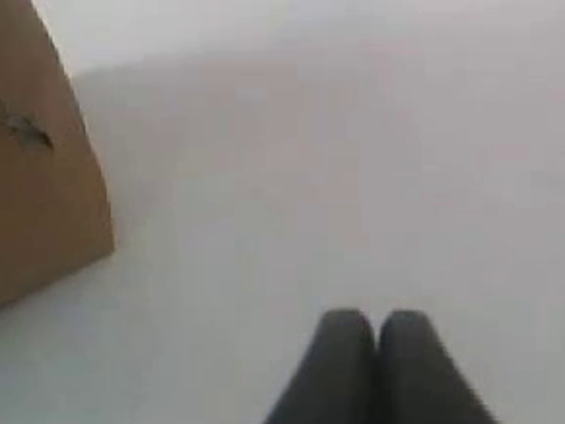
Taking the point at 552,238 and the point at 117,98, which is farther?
the point at 117,98

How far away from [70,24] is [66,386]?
0.241 metres

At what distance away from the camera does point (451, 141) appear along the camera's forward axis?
0.373 m

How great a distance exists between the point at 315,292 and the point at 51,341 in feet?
0.314

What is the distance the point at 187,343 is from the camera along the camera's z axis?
33.2 centimetres

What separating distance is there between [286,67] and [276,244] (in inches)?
4.63

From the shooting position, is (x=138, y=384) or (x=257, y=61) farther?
(x=257, y=61)

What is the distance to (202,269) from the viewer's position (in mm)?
355

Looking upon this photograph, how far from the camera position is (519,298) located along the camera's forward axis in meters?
0.315

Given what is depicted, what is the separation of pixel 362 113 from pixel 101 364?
14.8 cm

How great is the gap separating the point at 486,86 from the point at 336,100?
0.065 meters

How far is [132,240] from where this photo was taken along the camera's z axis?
1.233ft

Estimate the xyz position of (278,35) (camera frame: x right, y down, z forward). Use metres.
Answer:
(-0.002, -0.086, 0.465)

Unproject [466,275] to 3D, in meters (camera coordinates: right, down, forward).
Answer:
(0.063, 0.022, 0.327)

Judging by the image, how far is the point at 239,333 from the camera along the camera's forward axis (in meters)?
0.329

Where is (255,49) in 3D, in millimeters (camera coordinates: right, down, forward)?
(-13, -78, 458)

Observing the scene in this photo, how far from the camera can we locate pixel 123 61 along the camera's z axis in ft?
1.555

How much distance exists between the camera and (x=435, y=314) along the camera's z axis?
316 mm

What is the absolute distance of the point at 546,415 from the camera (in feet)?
0.925

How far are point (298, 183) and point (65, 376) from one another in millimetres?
111

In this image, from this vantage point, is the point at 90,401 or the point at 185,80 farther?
the point at 185,80
